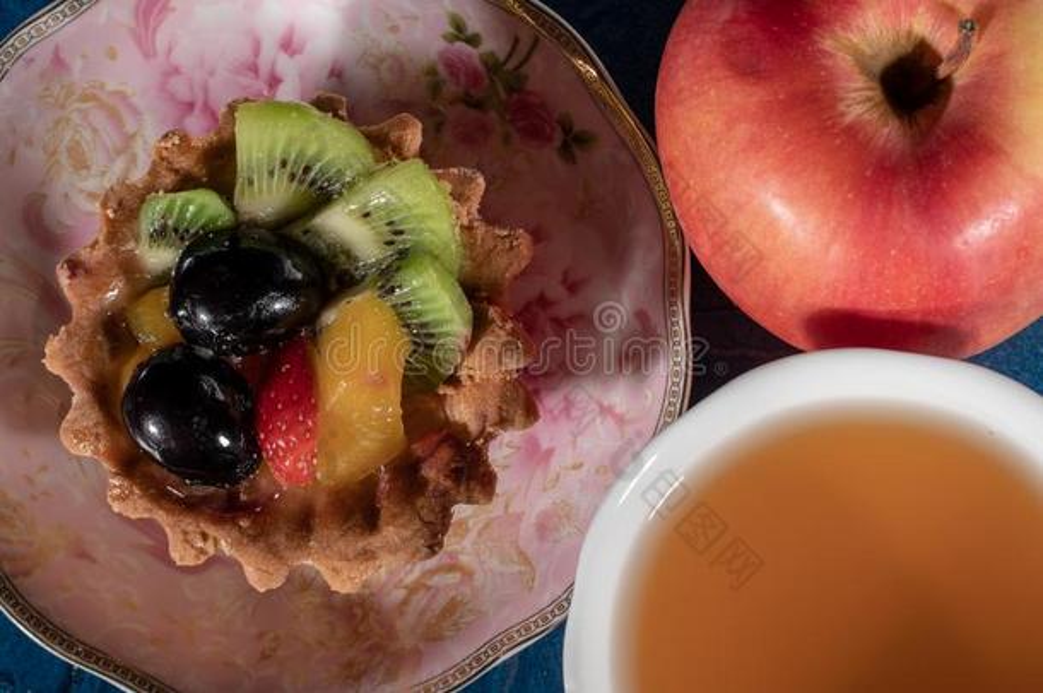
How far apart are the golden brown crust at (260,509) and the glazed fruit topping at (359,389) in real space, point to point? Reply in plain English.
approx 0.033 m
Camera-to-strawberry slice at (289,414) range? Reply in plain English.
Approximately 0.311 m.
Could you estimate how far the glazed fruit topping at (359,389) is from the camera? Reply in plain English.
Its depth is about 0.308 m.
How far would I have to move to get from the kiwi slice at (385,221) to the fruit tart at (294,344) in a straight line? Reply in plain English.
About 0.026 m, straight-line.
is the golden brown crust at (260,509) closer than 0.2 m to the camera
No
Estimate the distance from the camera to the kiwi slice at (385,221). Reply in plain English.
Depth: 0.321 m.
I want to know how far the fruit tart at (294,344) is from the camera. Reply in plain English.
Looks like 0.318 m.
